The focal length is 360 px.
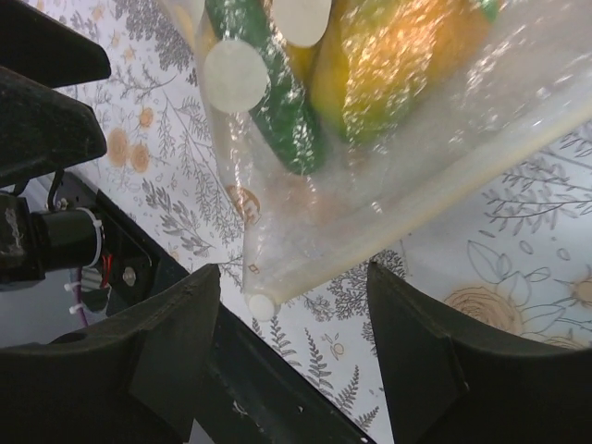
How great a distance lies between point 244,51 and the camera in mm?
151

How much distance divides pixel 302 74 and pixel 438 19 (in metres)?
0.055

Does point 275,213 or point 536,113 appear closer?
point 536,113

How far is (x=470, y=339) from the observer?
7.5cm

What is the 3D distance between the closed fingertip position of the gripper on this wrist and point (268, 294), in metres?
0.043

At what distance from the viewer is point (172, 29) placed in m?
0.312

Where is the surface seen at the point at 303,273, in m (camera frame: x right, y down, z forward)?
(0.004, 0.023, 0.174)

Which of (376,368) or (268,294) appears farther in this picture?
(376,368)

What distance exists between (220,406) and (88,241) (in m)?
0.210

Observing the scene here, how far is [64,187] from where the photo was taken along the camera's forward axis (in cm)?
43.0

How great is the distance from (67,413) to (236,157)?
0.405 ft

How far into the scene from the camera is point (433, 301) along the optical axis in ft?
0.337

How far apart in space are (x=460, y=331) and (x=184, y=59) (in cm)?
31.0

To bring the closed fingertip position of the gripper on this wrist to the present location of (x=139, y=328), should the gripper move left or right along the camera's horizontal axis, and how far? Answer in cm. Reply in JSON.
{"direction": "left", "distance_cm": 3.4}

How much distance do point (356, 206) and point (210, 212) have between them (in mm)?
179

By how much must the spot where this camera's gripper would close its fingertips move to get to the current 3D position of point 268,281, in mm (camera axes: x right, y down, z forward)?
(-13, 9, 34)

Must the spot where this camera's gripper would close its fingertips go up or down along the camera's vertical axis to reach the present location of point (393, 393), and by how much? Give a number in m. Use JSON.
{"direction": "down", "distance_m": 0.032}

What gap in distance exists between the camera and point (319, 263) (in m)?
0.169

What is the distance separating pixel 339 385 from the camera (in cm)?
24.7

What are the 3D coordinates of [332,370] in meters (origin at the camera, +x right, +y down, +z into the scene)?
(0.025, 0.099, 0.249)

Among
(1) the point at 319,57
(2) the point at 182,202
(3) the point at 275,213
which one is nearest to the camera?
(1) the point at 319,57

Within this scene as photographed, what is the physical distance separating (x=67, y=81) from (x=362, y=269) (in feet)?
0.602

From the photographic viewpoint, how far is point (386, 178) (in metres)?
0.143

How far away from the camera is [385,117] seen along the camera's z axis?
13.9 centimetres

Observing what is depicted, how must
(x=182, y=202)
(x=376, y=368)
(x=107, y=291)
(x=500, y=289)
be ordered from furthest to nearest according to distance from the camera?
1. (x=107, y=291)
2. (x=182, y=202)
3. (x=376, y=368)
4. (x=500, y=289)

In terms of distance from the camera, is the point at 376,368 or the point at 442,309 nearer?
the point at 442,309

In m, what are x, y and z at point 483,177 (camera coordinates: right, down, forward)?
(0.061, -0.016, 0.118)
